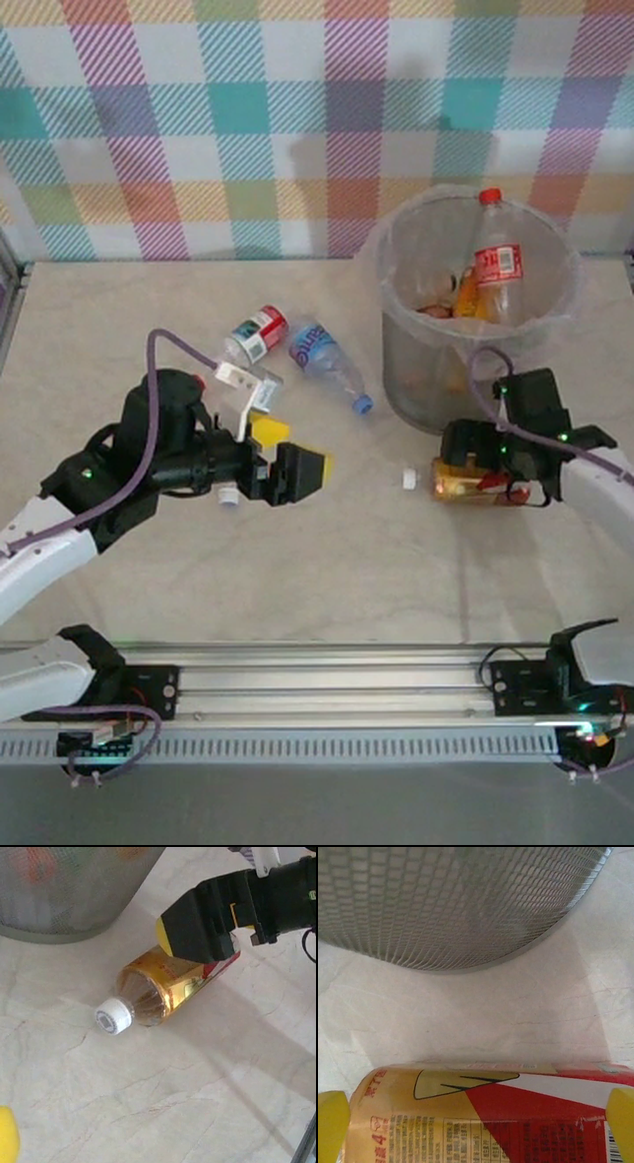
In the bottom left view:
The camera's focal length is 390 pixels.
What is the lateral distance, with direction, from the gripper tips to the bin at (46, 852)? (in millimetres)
121 millimetres to the left
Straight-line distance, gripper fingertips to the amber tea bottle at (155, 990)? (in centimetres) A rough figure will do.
27 centimetres
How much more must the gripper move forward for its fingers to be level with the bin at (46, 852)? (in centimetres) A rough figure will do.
23 centimetres
